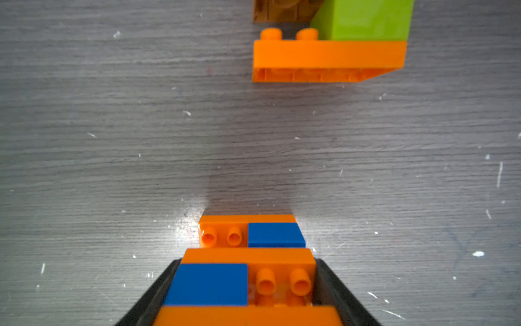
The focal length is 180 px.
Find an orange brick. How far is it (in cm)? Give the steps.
Pixel: (297, 313)
Edge pixels: (157, 316), (338, 316)
Size in pixels = 338 − 157 = 181 px
Physical size ≈ 6.3 cm
Depth = focal length × physical size ÷ size in pixels = 180 × 6.3 ÷ 181 = 6.3 cm
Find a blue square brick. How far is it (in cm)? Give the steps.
Pixel: (205, 284)
Edge pixels: (171, 284), (247, 284)
Size in pixels = 247 − 171 = 76 px
Physical size ≈ 3.2 cm
Depth = focal length × physical size ÷ size in pixels = 180 × 3.2 ÷ 76 = 7.6 cm
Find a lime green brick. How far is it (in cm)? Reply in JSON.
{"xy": [344, 19], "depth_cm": 7.3}
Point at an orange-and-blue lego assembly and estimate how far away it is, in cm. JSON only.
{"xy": [252, 279], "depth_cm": 8.4}
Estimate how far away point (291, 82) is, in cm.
10.6
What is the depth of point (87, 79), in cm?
10.6
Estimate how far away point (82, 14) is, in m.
0.10
